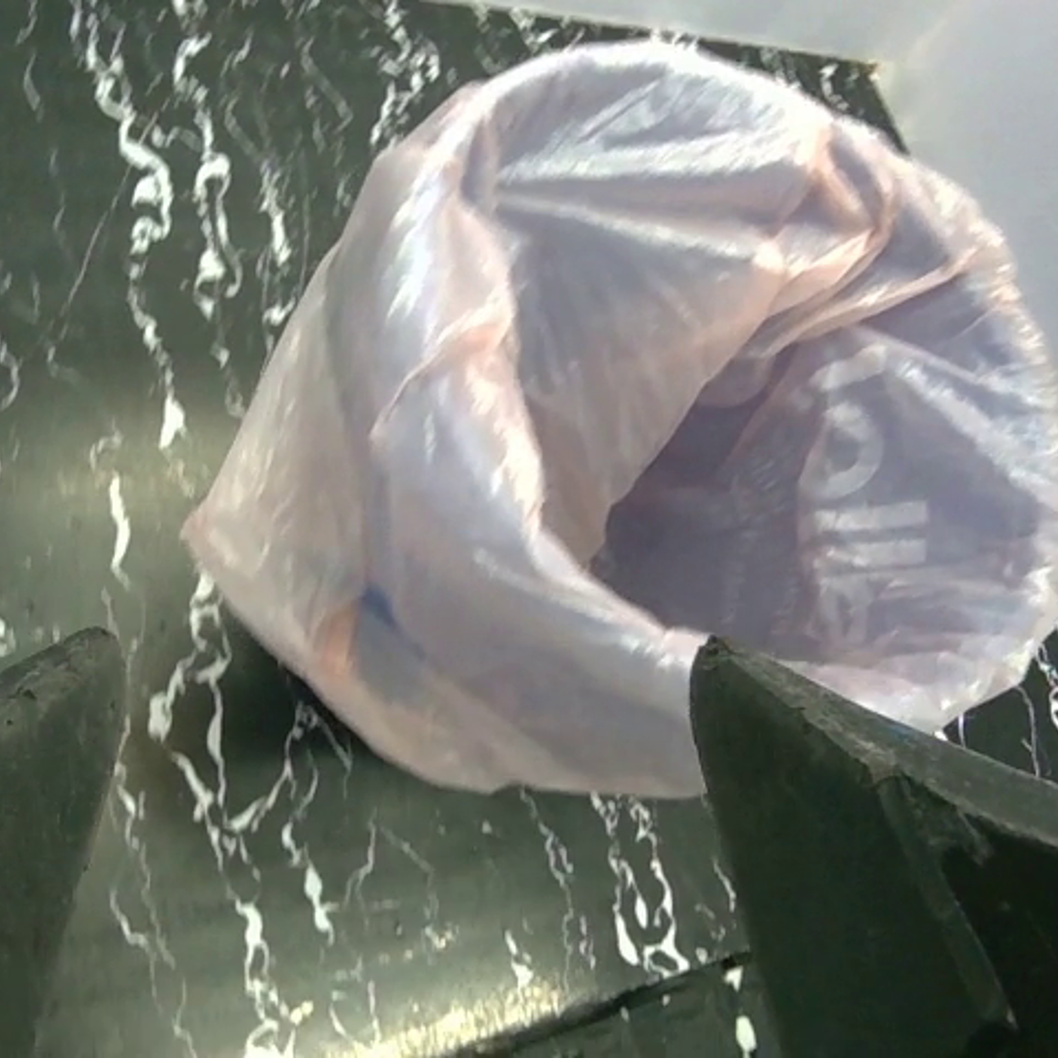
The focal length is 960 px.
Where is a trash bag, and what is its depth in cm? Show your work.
Location: (653, 417)
Endpoints: (512, 782), (852, 122)
Size in the image = √((852 − 512)² + (782 − 122)²) = 742 px
Real size ≈ 27.8 cm
Depth = focal length × real size ÷ size in the image = 960 × 27.8 ÷ 742 = 36.0 cm
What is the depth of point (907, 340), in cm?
36.9
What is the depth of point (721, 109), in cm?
35.0
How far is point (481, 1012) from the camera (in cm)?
47.0
